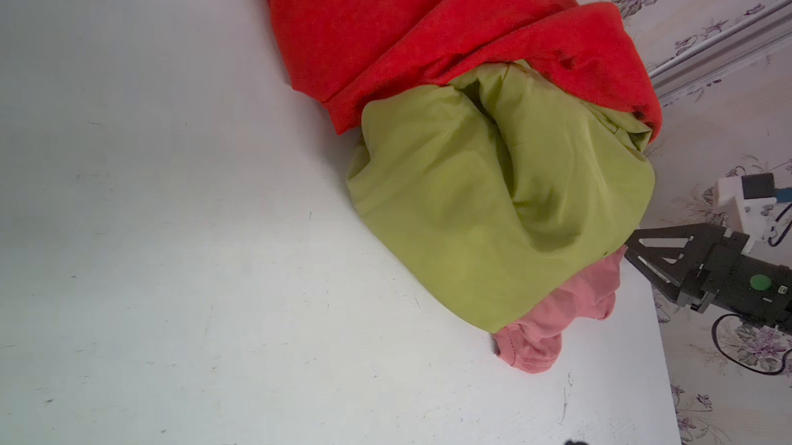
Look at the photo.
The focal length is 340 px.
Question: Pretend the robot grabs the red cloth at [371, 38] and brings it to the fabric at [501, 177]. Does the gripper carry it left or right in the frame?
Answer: Right

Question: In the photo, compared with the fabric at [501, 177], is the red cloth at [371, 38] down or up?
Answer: Up

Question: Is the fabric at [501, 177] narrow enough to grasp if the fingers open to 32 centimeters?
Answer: Yes

